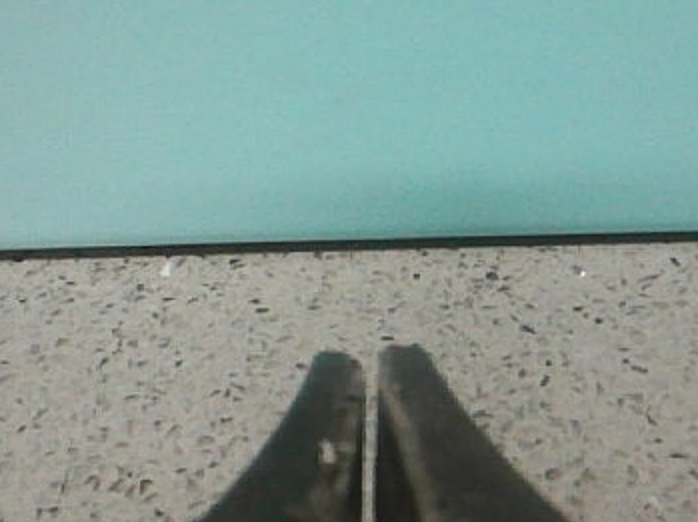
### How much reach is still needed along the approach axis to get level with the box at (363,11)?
82 mm

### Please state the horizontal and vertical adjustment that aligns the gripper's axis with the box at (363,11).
right 1 mm, up 39 mm

